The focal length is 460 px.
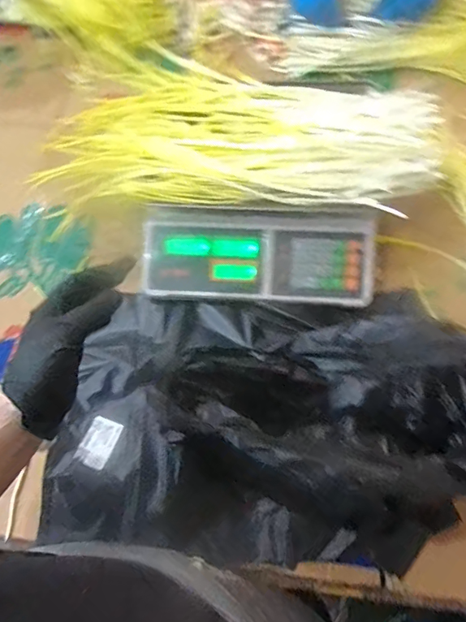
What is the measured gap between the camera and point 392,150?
0.597 meters

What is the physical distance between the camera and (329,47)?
0.850m

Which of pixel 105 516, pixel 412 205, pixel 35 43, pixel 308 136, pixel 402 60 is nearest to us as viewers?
pixel 105 516

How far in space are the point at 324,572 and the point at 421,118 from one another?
1.869ft

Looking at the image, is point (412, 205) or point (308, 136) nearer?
point (308, 136)

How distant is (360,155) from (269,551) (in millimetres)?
499

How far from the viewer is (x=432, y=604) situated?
514mm

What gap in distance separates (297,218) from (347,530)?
0.384 metres

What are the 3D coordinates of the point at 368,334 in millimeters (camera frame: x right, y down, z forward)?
(159, 28, 541)

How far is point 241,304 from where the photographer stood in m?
0.641

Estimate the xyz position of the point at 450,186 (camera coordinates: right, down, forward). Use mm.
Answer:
(323, -185, 685)

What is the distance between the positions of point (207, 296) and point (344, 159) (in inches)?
10.20

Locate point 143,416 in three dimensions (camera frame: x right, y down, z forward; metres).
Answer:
(-0.114, 0.134, 0.585)

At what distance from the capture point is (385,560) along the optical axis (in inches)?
20.28

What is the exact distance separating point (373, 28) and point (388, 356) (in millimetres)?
658

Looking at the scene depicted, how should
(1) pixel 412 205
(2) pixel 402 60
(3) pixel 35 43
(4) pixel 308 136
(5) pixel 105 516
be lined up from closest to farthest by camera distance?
(5) pixel 105 516
(4) pixel 308 136
(1) pixel 412 205
(2) pixel 402 60
(3) pixel 35 43

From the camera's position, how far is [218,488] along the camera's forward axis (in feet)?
1.787

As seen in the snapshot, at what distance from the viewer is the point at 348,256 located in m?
0.621

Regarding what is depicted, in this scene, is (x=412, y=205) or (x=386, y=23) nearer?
(x=412, y=205)

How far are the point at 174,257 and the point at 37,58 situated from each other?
22.95 inches

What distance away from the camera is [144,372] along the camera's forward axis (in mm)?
612

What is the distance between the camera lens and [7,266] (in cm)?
69.2

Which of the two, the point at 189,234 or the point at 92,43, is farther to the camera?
the point at 92,43
